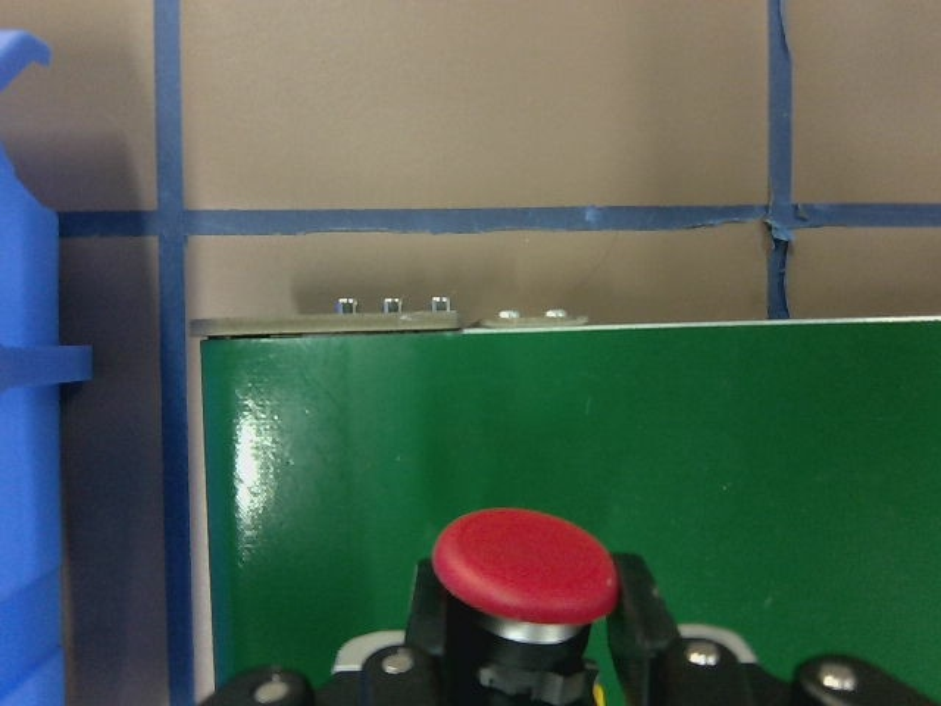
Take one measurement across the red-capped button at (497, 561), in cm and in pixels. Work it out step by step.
Actual size ≈ 3.9 cm
Endpoints: (433, 553), (615, 577)
Size in the image = √((615 − 433)² + (577 − 553)²) = 184 px
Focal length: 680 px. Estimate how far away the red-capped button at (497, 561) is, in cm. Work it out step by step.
Distance = focal length × actual size / size in the image = 680 × 3.9 / 184 = 14.4 cm
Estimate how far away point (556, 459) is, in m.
0.206
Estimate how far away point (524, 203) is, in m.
0.274
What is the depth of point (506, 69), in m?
0.273
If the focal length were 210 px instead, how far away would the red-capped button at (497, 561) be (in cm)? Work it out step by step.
Distance = focal length × actual size / size in the image = 210 × 3.9 / 184 = 4.5 cm
